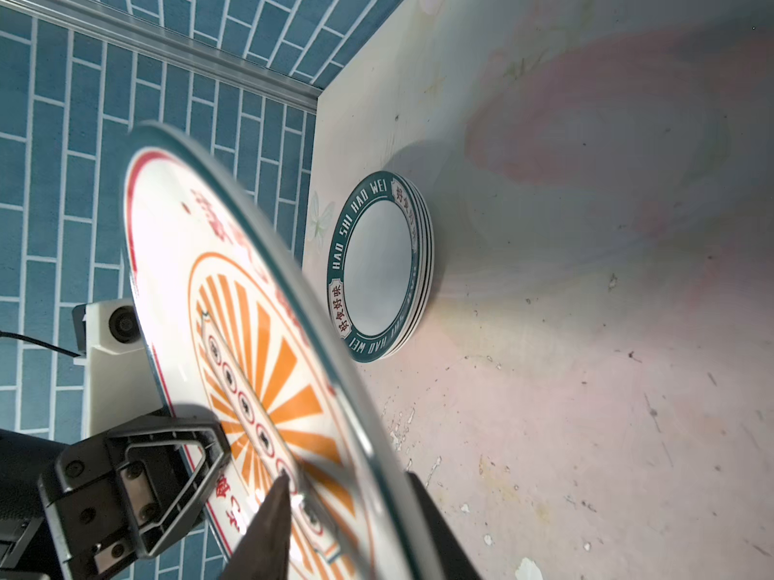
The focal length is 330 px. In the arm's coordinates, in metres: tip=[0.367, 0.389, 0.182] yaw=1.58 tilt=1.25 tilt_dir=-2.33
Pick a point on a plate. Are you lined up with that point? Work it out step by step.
Plate: pixel (247, 353)
Where the gripper would land if it went straight down: (336, 490)
Gap right in the image ≈ -0.013 m
Gap up in the image ≈ 0.037 m
Image right, in the arm's axes = (cos(yaw), sin(yaw)) = (cos(1.58), sin(1.58)) = (-0.009, 1.000)
Image up, in the arm's axes = (-sin(yaw), cos(yaw)) = (-1.000, -0.009)
Move = gap right * image right + gap up * image up = -0.013 * (-0.009, 1.000) + 0.037 * (-1.000, -0.009) = (-0.037, -0.013) m
Goal = tip + move = (0.367, 0.389) + (-0.037, -0.013) = (0.330, 0.376) m
Distance to move = sqrt((-0.037)^2 + (-0.013)^2) = 0.039 m
Lined up (within 0.02 m)? 0.039 >= 0.02, so no
